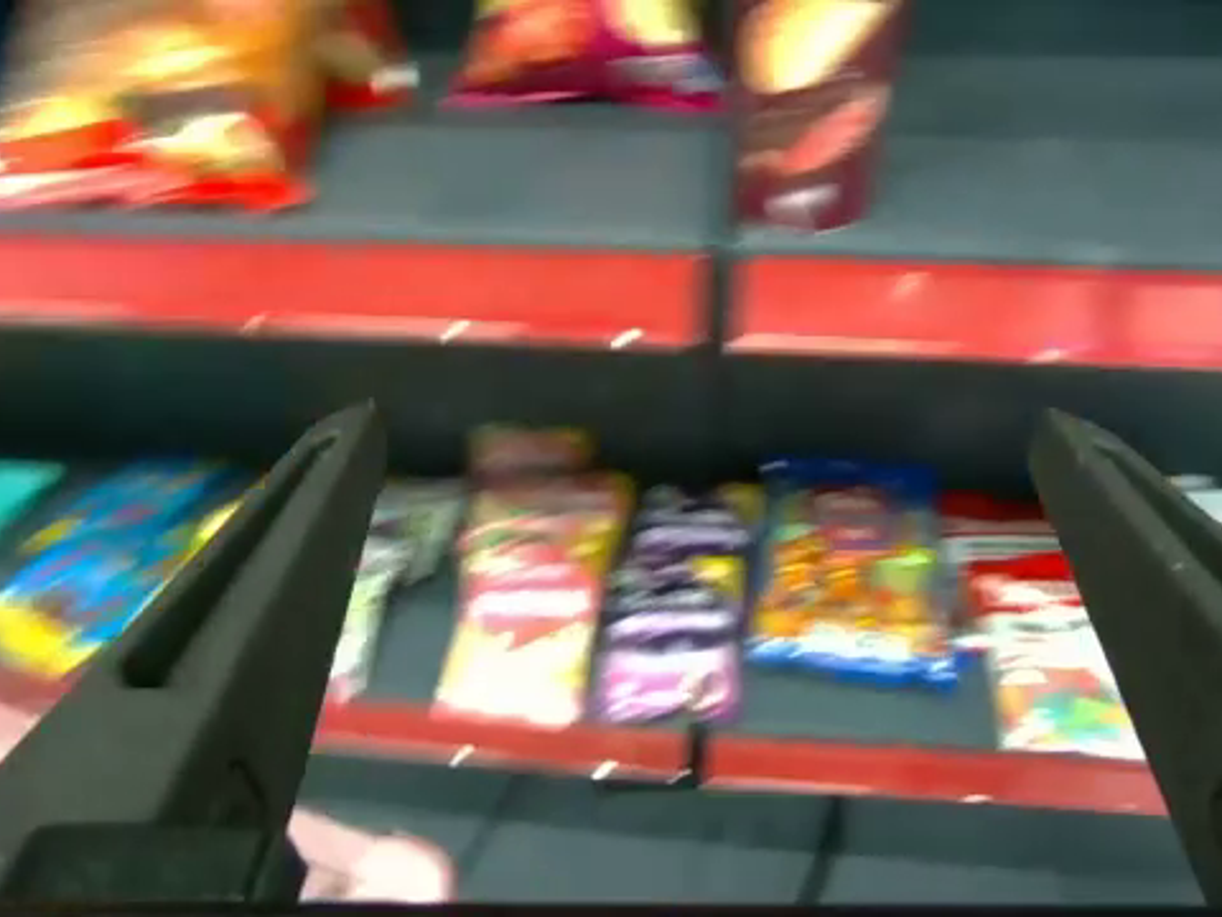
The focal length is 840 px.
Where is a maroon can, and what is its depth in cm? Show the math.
Location: (818, 47)
Opposite edges: (739, 115), (884, 115)
Size in the image = 884 - 739 = 145 px
Actual size ≈ 6.1 cm
Distance from the camera = focal length · actual size / size in the image = 840 · 6.1 / 145 = 35.3 cm
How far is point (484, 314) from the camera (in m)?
0.38
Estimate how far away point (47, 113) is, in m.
0.41
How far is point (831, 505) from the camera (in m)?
0.76
